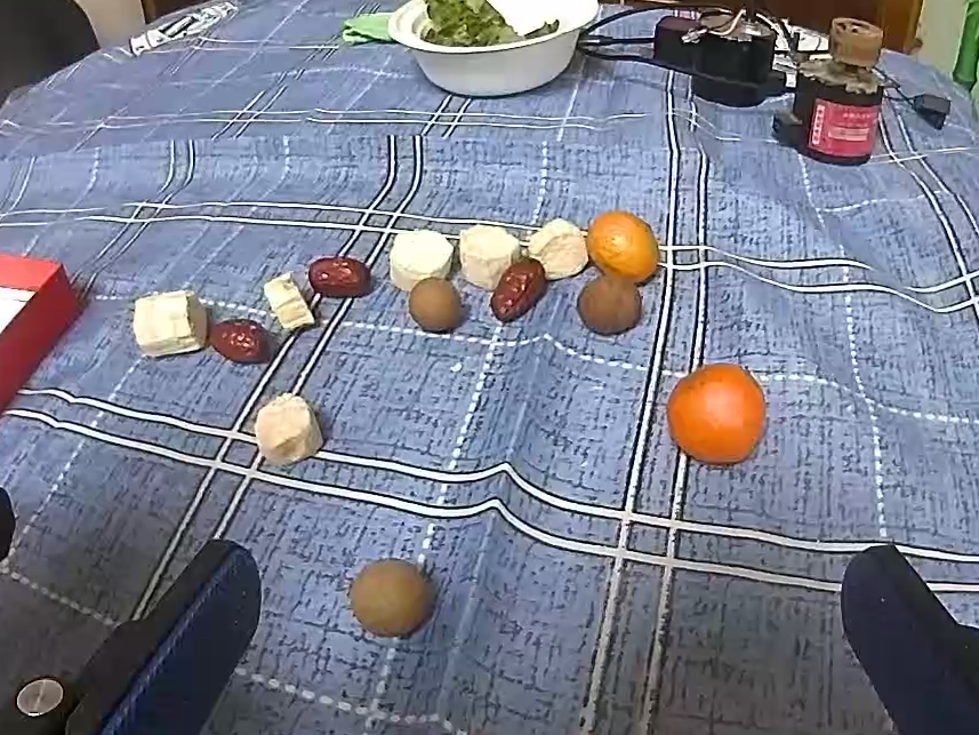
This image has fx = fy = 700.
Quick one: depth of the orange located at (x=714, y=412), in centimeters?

22.3 cm

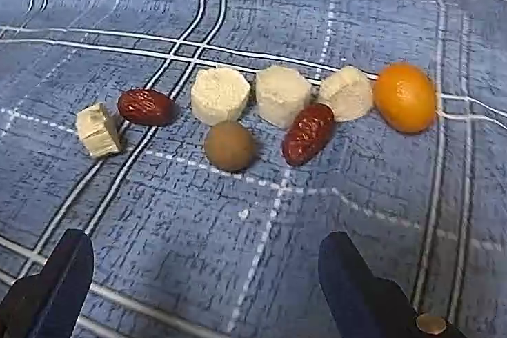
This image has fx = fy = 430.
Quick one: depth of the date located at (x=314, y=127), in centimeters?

18.1 cm

